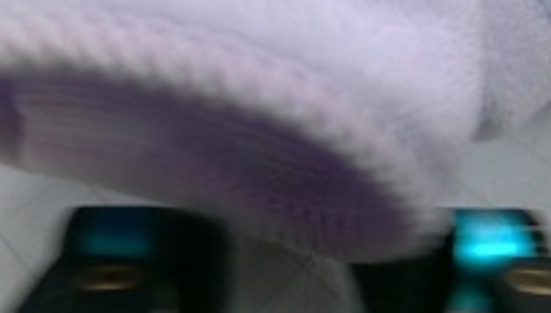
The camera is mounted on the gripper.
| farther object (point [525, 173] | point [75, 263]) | Point [525, 173]. |
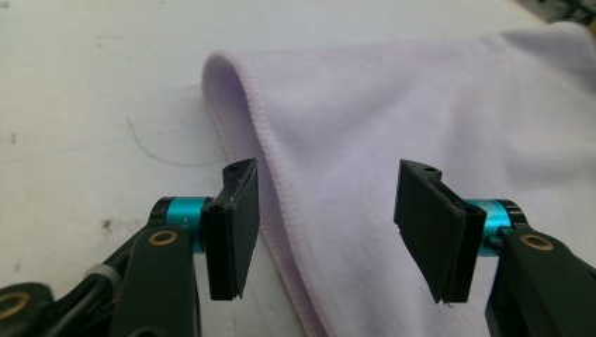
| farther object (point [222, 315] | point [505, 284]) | Point [222, 315]. |
